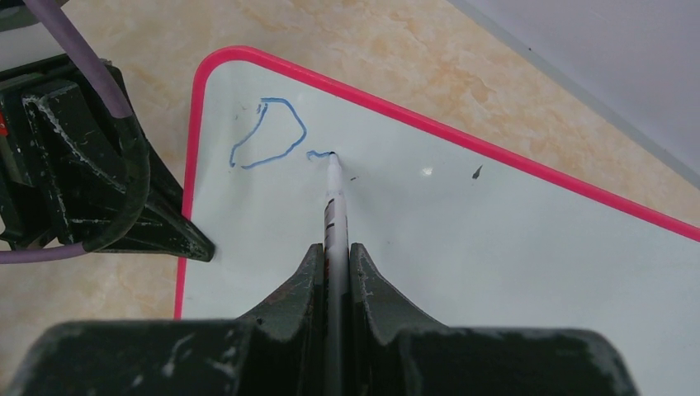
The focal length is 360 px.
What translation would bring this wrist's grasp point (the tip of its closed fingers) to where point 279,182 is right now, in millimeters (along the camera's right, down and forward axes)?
(-35, -30, 48)

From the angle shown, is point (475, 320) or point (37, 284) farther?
point (37, 284)

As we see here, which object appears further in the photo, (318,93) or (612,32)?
(612,32)

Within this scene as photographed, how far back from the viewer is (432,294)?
0.759 ft

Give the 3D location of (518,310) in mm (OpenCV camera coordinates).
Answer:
(108, 71, 227)

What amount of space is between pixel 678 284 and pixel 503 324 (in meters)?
0.098

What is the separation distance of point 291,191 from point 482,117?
0.329 metres

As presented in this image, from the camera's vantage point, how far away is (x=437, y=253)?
0.211 metres

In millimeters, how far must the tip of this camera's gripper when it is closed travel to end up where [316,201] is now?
58

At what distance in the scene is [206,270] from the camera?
0.246m

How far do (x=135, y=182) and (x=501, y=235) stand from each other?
0.182 metres

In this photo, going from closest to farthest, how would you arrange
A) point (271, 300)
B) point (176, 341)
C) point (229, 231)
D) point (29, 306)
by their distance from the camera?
point (176, 341), point (271, 300), point (229, 231), point (29, 306)

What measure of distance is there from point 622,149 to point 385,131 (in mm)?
447

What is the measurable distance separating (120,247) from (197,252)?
4.6 centimetres

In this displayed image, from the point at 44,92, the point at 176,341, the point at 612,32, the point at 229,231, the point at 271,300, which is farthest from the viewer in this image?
the point at 612,32

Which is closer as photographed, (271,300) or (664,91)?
(271,300)

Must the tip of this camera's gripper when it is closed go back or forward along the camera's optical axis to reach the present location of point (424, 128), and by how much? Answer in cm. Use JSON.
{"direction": "forward", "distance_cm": 2.0}

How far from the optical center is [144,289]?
0.360m

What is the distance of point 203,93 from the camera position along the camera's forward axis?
0.169m

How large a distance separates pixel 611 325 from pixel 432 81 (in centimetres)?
32.5

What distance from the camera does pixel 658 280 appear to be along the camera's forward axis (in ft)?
0.652

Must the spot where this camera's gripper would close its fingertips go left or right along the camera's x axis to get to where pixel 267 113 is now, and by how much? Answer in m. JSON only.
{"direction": "left", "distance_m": 0.037}

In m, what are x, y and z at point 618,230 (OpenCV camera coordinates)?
(0.141, 0.016, 0.185)

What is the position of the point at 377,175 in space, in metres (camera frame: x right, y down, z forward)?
(0.014, -0.013, 0.186)

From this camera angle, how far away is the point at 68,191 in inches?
7.59

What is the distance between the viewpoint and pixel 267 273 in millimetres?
242

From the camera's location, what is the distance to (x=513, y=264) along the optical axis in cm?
20.6
